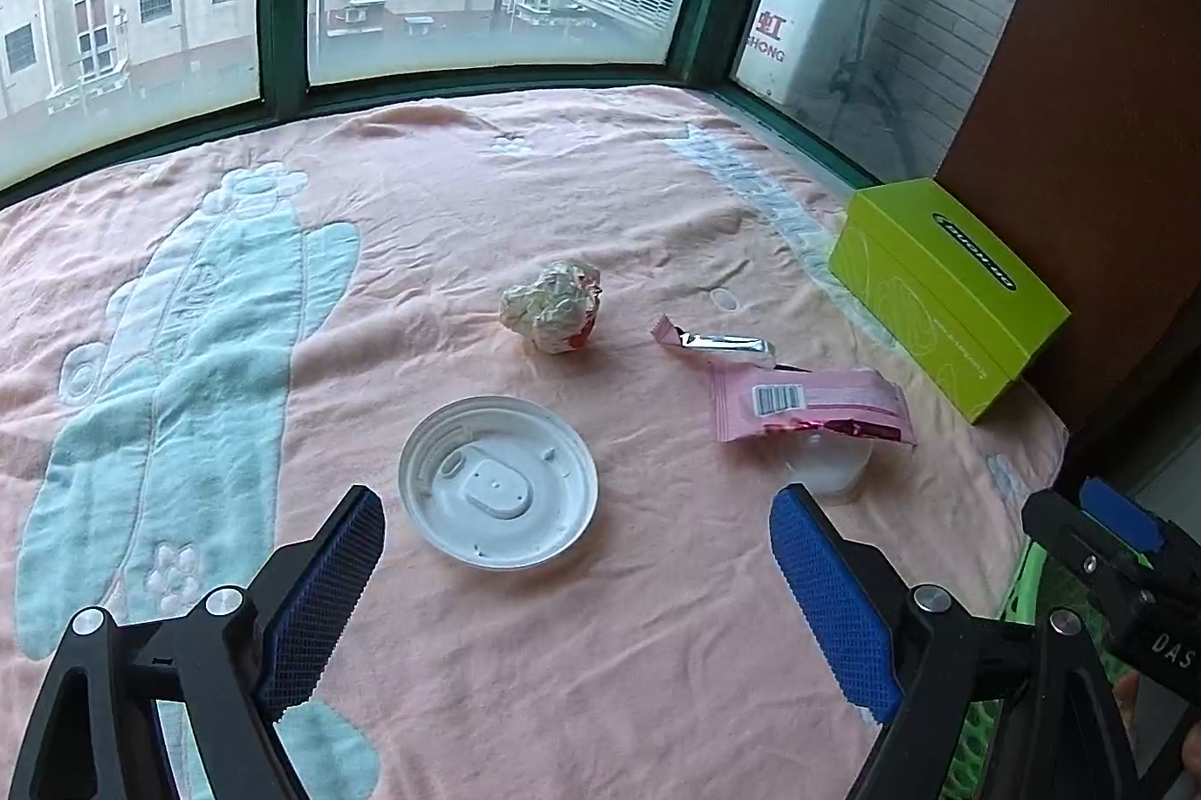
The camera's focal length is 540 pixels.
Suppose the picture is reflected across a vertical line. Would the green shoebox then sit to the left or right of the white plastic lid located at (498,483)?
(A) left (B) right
(A) left
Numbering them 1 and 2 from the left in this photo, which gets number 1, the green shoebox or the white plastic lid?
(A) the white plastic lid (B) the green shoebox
(A) the white plastic lid
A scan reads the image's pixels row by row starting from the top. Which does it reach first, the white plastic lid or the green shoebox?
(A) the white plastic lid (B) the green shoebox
(B) the green shoebox
